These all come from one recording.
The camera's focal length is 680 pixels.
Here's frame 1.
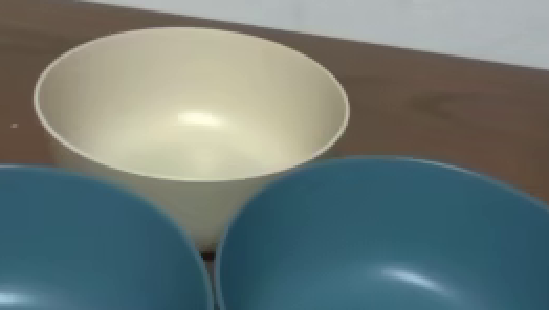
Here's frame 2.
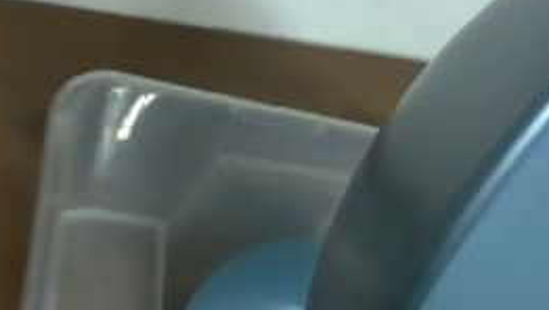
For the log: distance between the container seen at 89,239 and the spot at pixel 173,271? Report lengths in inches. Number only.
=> 2.2
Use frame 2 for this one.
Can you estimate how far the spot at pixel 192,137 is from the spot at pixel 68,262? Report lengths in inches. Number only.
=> 4.7
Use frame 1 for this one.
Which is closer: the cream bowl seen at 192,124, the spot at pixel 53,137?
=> spot at pixel 53,137
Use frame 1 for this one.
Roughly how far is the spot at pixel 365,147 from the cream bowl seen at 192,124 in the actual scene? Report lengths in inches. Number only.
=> 4.6
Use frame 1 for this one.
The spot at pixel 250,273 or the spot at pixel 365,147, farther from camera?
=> spot at pixel 365,147
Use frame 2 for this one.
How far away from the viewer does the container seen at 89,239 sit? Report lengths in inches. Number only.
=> 16.6
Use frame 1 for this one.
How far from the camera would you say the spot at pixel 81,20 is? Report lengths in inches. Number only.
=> 23.3
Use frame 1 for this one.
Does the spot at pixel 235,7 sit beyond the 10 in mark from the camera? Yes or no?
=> Yes
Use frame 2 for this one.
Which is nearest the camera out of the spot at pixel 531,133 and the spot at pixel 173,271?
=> spot at pixel 531,133
